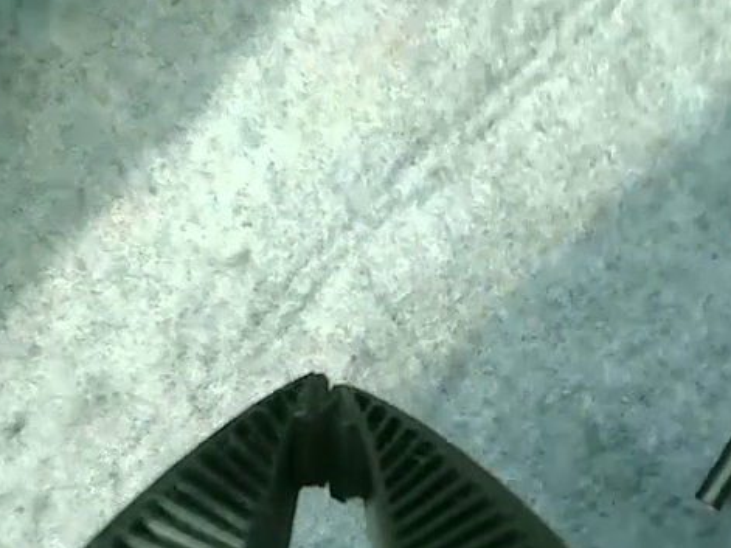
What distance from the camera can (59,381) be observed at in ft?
0.656

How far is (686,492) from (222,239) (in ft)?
0.432

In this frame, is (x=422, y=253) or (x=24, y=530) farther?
(x=24, y=530)

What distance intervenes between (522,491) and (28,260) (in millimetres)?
149

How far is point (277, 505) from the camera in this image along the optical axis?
99 mm

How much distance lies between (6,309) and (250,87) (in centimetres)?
9.4

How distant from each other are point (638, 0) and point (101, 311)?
161mm

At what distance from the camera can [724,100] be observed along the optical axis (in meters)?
0.162

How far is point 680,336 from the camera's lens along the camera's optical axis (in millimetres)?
164

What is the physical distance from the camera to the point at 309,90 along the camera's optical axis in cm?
18.5

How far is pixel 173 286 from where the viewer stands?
192 mm

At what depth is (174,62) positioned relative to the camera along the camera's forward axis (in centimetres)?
19.4

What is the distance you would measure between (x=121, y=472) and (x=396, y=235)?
0.328 feet

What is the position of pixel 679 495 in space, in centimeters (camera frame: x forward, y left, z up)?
(16.4, -7.4, -5.2)

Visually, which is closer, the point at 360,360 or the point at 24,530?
the point at 360,360

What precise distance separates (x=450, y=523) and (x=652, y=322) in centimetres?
9.5

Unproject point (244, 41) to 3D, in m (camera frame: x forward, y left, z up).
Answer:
(0.189, 0.032, 0.063)

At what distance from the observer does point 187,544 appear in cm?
8.6

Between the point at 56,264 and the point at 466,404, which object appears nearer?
the point at 466,404

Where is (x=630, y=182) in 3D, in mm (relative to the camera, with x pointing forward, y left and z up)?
(166, -64, 22)

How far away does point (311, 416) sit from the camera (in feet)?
0.364
